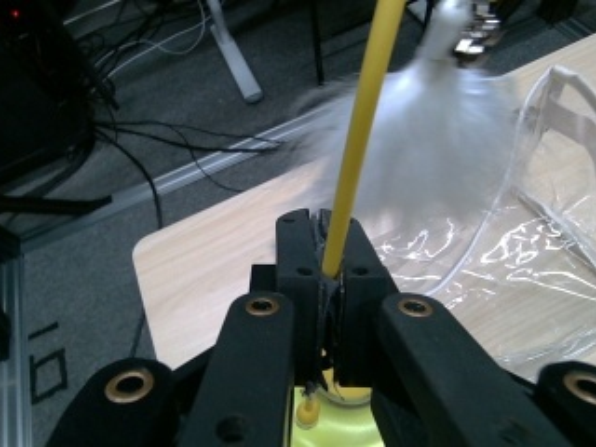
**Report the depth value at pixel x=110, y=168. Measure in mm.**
1505 millimetres

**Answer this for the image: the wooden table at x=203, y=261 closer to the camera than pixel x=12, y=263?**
Yes

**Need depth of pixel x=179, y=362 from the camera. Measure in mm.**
456 millimetres

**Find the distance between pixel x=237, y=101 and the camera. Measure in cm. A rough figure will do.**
156 centimetres

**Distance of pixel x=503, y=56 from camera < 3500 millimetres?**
Yes

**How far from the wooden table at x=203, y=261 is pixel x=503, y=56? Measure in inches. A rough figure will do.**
57 inches

